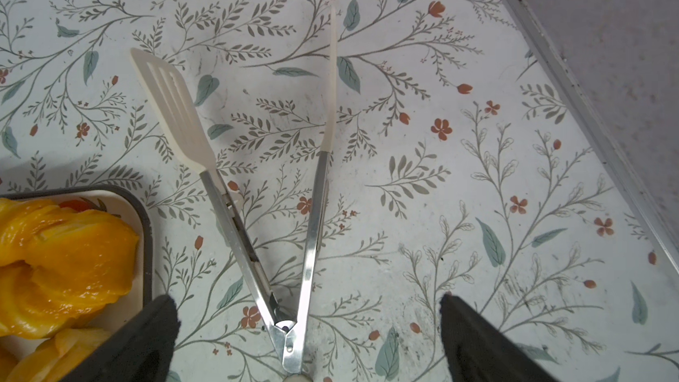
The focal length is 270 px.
The lateral offset of the croissant near <28, 265> from the gripper fingertips is 21 cm to the left.
Only counting the approach direction, the croissant near <28, 265> is forward of the fingertip plane by 8 cm.
